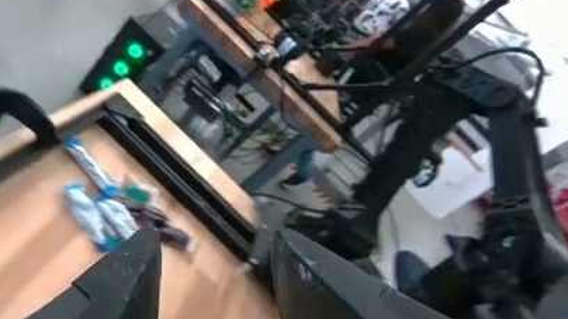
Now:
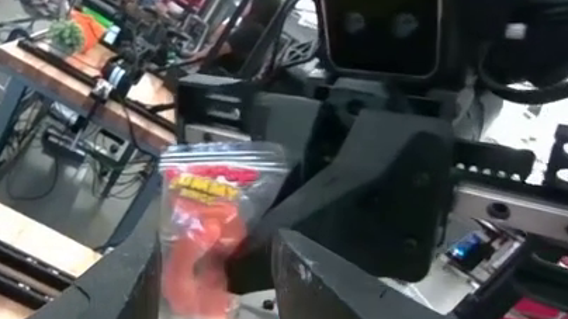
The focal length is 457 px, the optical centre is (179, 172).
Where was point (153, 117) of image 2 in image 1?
[305, 94]
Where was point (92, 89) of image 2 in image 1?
[255, 52]
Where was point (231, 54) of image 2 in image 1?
[393, 50]
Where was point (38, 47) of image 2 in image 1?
[217, 1]
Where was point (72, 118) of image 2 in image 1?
[214, 76]
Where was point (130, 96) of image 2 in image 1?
[287, 68]
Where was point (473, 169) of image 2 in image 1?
out of view
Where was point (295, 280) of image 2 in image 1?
on the gripper
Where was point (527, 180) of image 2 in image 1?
out of view
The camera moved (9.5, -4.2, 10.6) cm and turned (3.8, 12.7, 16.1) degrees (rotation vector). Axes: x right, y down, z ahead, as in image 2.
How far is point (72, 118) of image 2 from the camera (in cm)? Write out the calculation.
Match in image 1: (214, 76)
Lens distortion: small
Corrected for the turn = (214, 76) rotated by (-3.8, -12.7, -16.1) degrees = (90, 114)
Shift in x = 90 − 72 = 18 px
Pixels from centre = 90 − 179 = -89 px
Depth = (focal length × move right − pixels from centre × move ahead) / shift = (457 × 9.5 − (-89) × 10.6) / 18 = (4341.5 − (-943.4)) / 18 = 5284.9 / 18 = 293.6 cm
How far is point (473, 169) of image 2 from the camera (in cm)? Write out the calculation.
Match in image 1: out of view, so can't triangulate
Depth ≈ 15.0 cm
